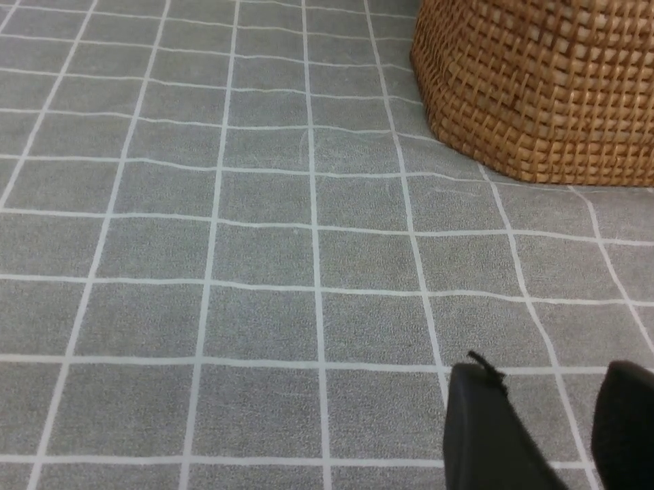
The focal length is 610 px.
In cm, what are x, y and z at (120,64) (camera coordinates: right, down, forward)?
(-12.7, -11.1, 37.9)

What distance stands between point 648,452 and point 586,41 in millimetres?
236

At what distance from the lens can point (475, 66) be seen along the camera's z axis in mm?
327

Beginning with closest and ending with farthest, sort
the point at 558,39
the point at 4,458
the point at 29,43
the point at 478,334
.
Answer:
the point at 4,458 < the point at 478,334 < the point at 558,39 < the point at 29,43

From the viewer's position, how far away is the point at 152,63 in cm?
38.5

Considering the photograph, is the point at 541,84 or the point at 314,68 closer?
the point at 541,84

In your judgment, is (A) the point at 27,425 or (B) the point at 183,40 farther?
(B) the point at 183,40

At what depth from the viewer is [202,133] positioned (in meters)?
0.339

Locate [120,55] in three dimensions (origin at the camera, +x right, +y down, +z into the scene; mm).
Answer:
(-130, -120, 387)

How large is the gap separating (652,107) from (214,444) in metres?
0.265

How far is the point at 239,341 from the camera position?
9.62 inches

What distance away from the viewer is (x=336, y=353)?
0.247m

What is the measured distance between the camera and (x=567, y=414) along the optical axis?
0.241m

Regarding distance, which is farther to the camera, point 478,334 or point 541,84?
point 541,84

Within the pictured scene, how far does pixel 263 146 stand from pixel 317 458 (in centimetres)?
18.0

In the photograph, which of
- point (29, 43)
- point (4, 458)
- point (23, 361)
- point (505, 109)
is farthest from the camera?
point (29, 43)

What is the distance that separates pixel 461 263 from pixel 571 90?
102 mm

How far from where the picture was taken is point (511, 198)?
329 mm

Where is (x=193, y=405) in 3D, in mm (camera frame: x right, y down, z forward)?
(-49, 59, 223)

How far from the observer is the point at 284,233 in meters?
0.291

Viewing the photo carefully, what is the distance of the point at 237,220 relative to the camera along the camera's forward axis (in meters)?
0.294

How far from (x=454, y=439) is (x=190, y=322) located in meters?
0.162

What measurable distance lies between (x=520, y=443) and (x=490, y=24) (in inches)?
10.64
